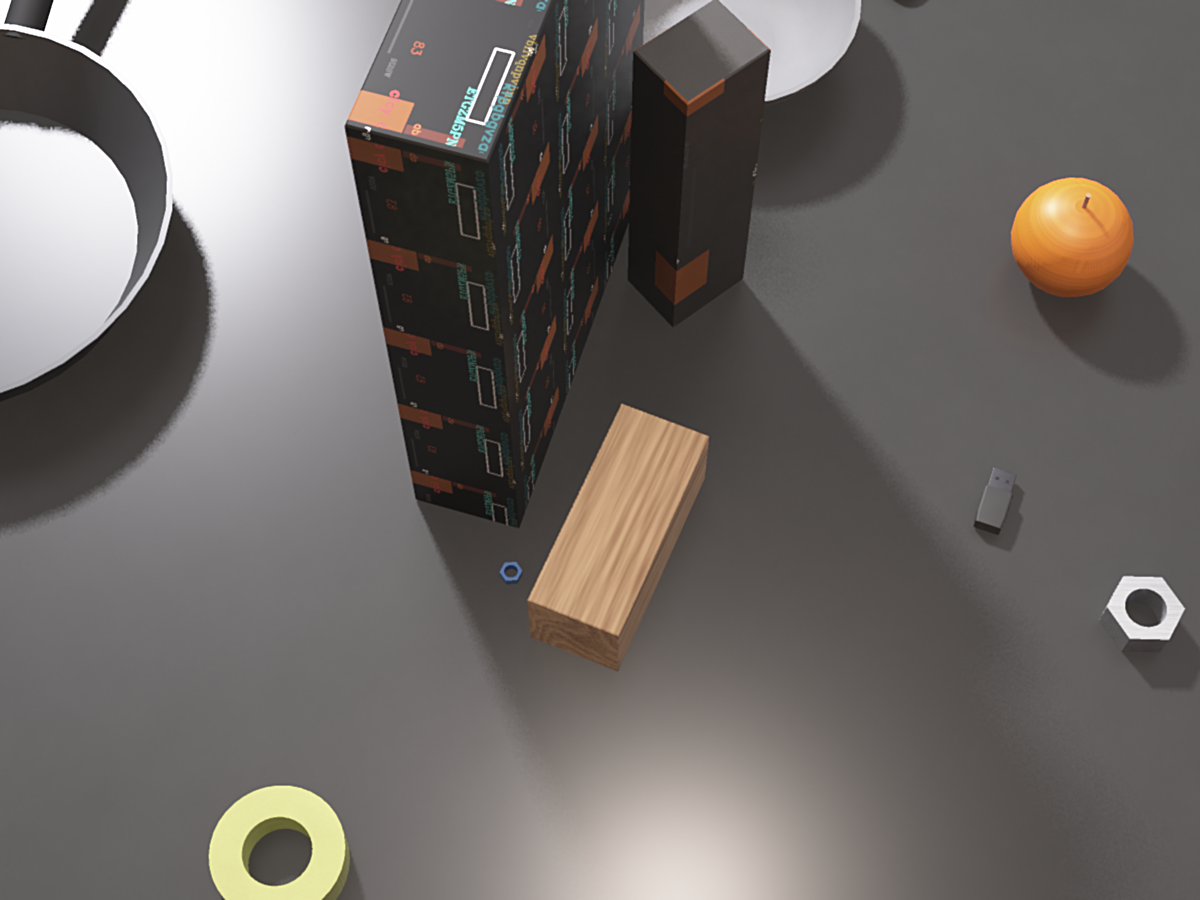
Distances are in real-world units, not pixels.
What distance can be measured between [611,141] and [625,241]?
12.2 centimetres

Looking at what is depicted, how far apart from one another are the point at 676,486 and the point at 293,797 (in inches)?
9.02

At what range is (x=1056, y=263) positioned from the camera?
995mm

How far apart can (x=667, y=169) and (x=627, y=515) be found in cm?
16.4

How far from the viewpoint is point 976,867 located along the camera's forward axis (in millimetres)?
895

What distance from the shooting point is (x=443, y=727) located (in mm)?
925

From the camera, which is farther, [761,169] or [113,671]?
[761,169]

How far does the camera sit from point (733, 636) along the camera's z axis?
947 mm

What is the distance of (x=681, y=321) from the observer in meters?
1.026

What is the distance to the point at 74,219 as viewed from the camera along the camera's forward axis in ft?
3.453

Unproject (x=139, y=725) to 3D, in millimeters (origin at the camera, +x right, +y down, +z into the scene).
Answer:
(-218, 130, 926)

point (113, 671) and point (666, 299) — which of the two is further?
point (666, 299)

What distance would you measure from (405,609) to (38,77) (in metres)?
0.373

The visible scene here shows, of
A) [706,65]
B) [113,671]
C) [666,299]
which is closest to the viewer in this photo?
[706,65]

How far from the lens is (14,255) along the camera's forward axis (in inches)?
41.02

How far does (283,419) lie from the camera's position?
1.001 meters

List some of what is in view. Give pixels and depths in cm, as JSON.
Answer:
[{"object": "nut", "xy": [508, 567], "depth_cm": 96.0}, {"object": "block", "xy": [618, 537], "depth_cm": 91.9}]

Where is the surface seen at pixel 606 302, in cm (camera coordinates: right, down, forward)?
(0.3, -7.8, 103.3)
